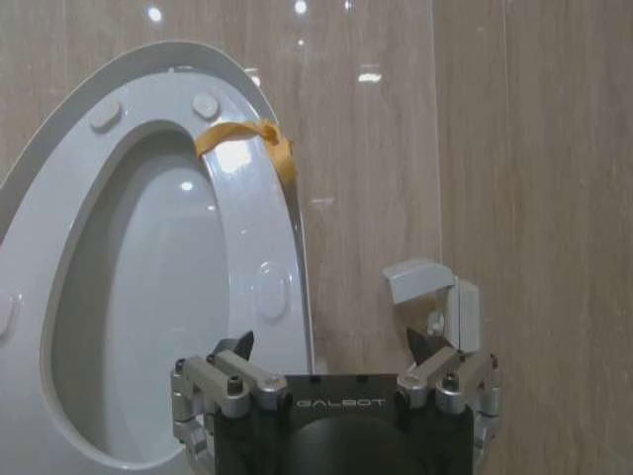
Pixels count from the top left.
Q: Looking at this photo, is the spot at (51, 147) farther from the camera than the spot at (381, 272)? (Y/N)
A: N
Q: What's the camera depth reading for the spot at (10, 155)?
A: It's roughly 0.668 m from the lens.
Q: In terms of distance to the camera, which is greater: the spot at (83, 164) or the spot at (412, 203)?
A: That would be the spot at (412, 203).
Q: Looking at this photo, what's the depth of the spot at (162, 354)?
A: Maybe 0.398 m.
